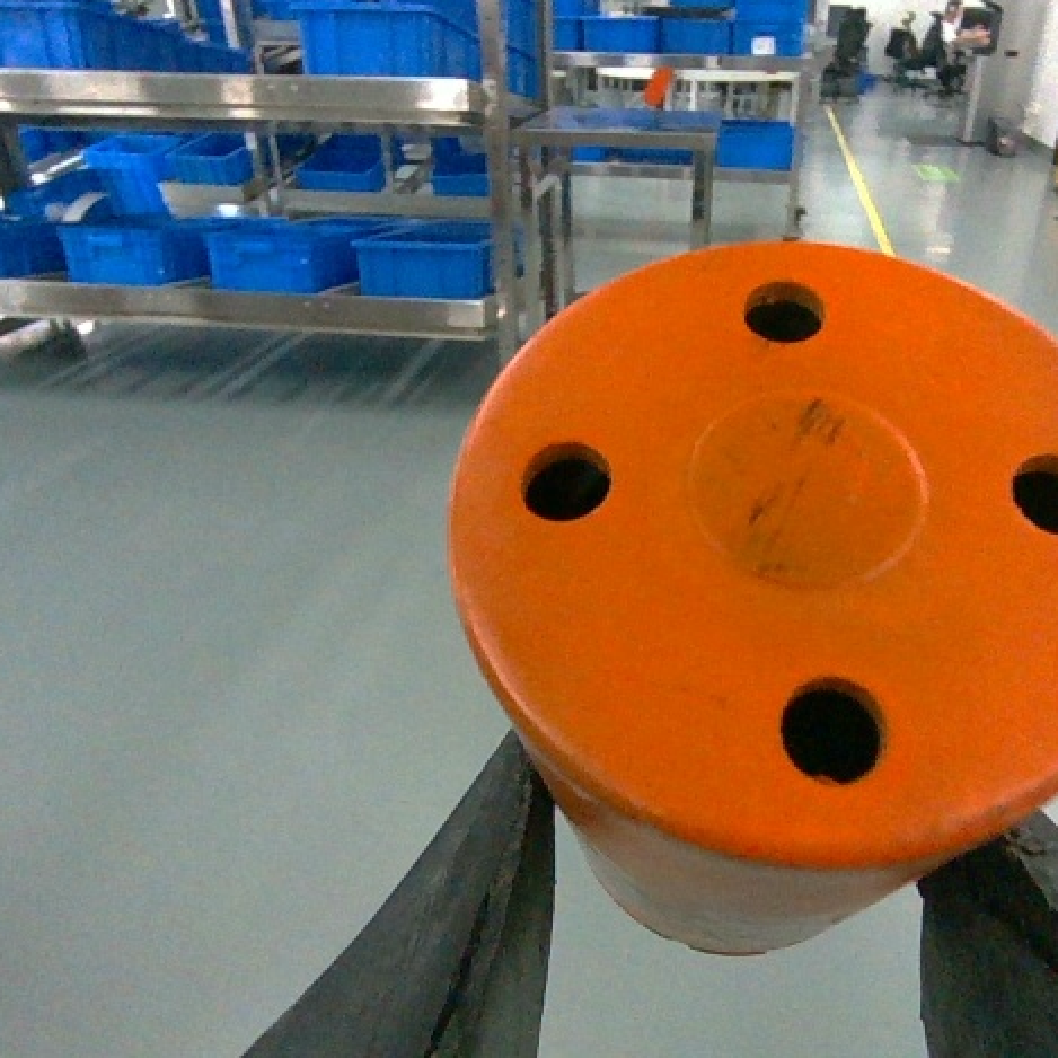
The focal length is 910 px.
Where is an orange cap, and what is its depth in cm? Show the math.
Pixel: (817, 562)
Edges: (655, 264), (967, 847)
Apparent size = √((967 − 655)² + (847 − 264)²) = 661 px
Physical size ≈ 4.9 cm
Depth = focal length × physical size / apparent size = 910 × 4.9 / 661 = 6.7 cm
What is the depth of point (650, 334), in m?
0.068
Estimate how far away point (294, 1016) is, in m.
0.064
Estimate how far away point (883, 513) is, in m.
0.065
